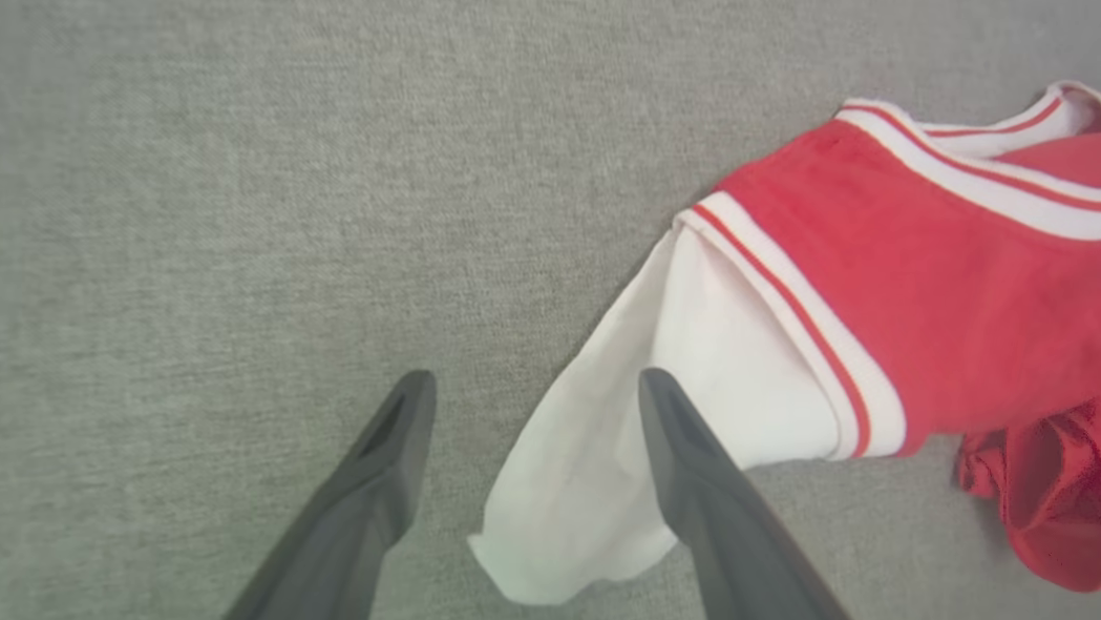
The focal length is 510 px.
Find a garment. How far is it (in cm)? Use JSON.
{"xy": [925, 276], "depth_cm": 14.5}
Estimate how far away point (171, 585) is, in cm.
11.5
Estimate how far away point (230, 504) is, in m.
0.12
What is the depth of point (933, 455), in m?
0.18
